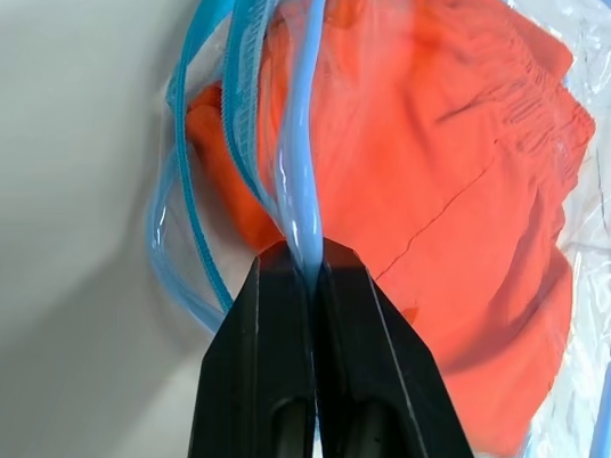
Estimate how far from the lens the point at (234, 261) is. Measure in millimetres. about 126 mm
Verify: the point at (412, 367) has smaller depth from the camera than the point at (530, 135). yep
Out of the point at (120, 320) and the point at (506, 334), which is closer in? the point at (120, 320)
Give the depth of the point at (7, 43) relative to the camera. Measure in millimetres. about 115 mm
